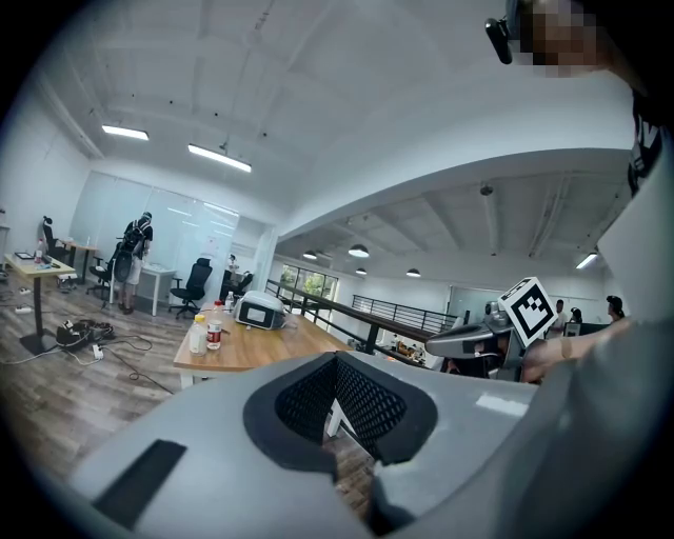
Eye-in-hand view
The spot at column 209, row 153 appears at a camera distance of 1.9 m.
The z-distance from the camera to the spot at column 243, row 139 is 2.5 m.
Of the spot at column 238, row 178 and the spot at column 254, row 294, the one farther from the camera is the spot at column 238, row 178.
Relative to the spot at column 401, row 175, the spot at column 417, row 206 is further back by 2.3 m.
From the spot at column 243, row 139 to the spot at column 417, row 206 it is 4.3 m.
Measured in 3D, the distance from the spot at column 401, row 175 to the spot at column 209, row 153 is 3.1 m.
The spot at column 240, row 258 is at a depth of 5.6 m.
